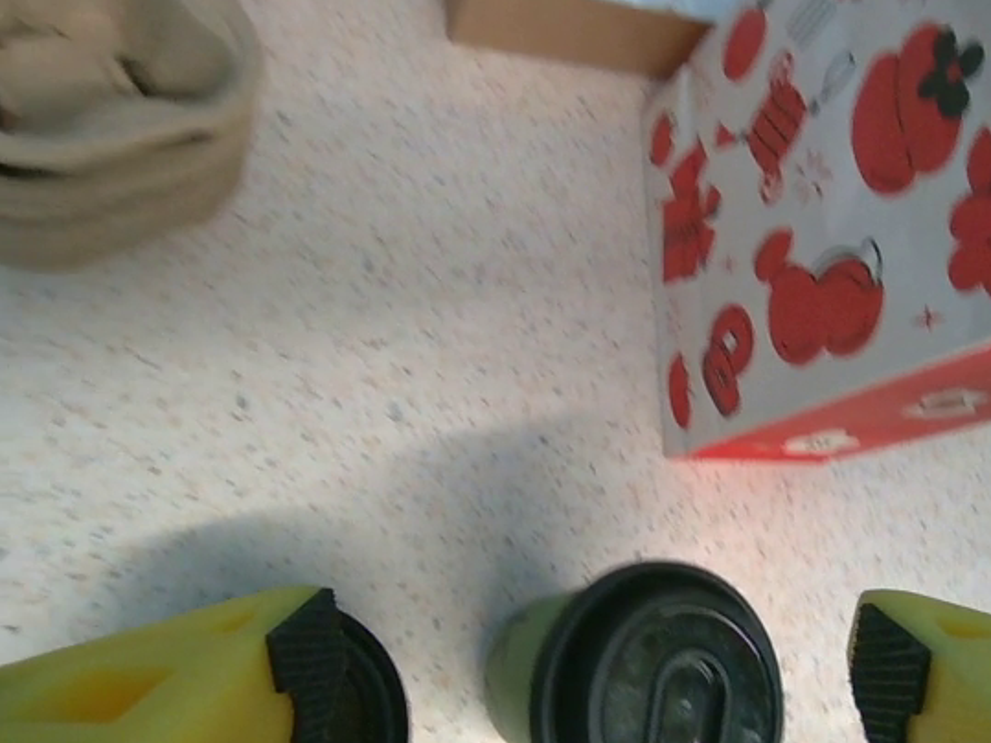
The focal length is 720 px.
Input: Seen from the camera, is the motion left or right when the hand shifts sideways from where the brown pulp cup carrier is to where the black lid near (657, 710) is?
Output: right
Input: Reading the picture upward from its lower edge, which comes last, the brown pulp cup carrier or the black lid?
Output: the brown pulp cup carrier
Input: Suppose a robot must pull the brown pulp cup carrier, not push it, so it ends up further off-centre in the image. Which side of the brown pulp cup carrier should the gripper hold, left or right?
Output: left
